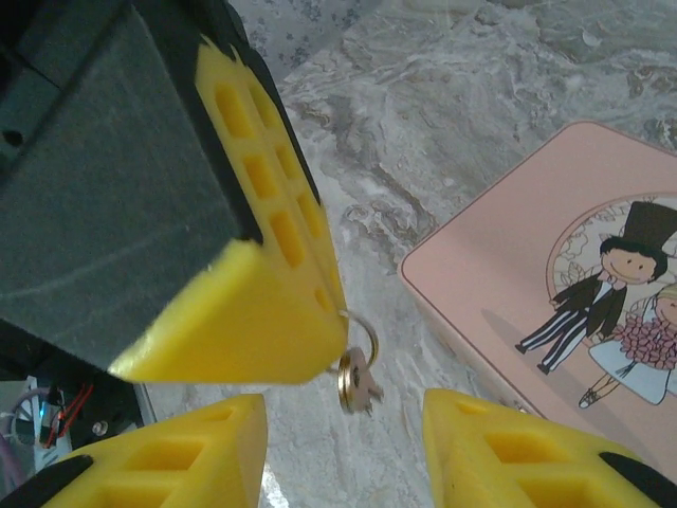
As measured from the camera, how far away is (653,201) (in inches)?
9.53

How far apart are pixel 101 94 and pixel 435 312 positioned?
0.740ft

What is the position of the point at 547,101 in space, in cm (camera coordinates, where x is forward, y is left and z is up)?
(42.6, -21.5, 15.8)

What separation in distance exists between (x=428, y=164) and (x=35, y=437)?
19.27 inches

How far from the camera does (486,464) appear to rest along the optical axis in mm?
61

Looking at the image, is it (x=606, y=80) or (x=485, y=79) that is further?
(x=485, y=79)

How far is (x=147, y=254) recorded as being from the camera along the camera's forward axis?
5.9 centimetres

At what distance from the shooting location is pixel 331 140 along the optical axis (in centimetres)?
51.9

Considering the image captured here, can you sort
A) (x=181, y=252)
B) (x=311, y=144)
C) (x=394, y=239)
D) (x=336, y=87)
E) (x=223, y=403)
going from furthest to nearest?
(x=336, y=87) → (x=311, y=144) → (x=394, y=239) → (x=223, y=403) → (x=181, y=252)

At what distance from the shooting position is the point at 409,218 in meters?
0.41

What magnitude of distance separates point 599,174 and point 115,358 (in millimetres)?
294

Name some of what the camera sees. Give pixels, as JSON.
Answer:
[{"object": "key", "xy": [360, 383]}]

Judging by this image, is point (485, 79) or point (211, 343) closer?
point (211, 343)

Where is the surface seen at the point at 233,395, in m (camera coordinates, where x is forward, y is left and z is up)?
(0.379, 0.099, -0.131)

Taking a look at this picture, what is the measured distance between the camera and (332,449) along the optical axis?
316mm

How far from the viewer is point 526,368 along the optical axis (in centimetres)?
21.9

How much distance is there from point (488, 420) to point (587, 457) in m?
0.02

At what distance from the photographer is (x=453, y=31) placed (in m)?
0.55
